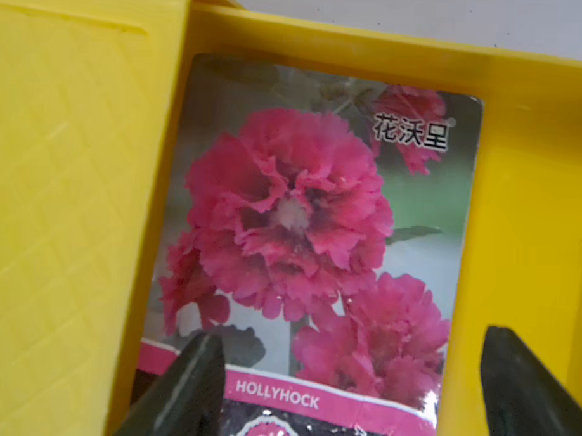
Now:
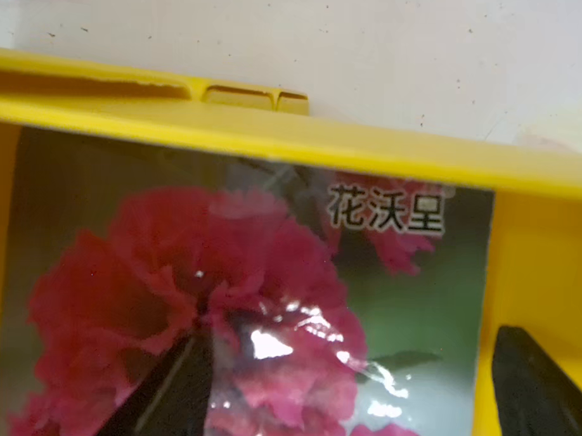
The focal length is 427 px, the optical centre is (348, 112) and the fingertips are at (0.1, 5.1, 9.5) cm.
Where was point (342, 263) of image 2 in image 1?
[380, 163]
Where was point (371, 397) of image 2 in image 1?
[394, 254]
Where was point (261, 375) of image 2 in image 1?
[325, 233]
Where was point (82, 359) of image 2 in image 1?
[216, 210]
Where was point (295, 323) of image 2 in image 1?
[349, 201]
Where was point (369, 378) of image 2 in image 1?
[393, 241]
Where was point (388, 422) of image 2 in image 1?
[404, 272]
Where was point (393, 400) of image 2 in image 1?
[408, 256]
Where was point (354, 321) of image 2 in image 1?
[386, 203]
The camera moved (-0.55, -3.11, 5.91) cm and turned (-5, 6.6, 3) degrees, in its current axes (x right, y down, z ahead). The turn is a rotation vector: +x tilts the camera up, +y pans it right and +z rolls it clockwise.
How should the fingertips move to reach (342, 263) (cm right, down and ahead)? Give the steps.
In image 1: (380, 163)
Lens distortion: small
Without the rotation = (380, 163) rotated by (5, -6.6, -3) degrees = (332, 125)
Parallax in y = 125 - 263 = -138 px
Pixels from centre = 125 - 112 = 13 px
Depth = (focal length * move down - pixels from centre * move ahead) / parallax = (427 * (-3.11) - 13 * 5.91) / (-138) = (-1327.97 - 76.83) / (-138) = -1404.8 / (-138) = 10.2 cm
Right of the camera: about -0.1 cm
Down from the camera: about 3.4 cm
From the fingertips = (right, down, depth) - fingertips = (-0.1, 3.4, 10.2) - (0.1, 5.1, 9.5) = (-0.2, -1.7, 0.7) cm
Would closing now pinch that exact spot? maybe
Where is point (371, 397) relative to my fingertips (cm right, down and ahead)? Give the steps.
In image 1: (394, 254)
Lens distortion: small
Without the rotation = (394, 254) rotated by (5, -6.6, -3) degrees = (350, 212)
Parallax in y = 212 - 397 = -185 px
Pixels from centre = 212 - 112 = 100 px
Depth = (focal length * move down - pixels from centre * move ahead) / parallax = (427 * (-3.11) - 100 * 5.91) / (-185) = (-1327.97 - 591) / (-185) = -1918.97 / (-185) = 10.4 cm
Right of the camera: about 0.6 cm
Down from the camera: about 6.5 cm
From the fingertips = (right, down, depth) - fingertips = (0.6, 6.5, 10.4) - (0.1, 5.1, 9.5) = (0.5, 1.4, 0.9) cm
Would closing now pinch that exact spot? maybe
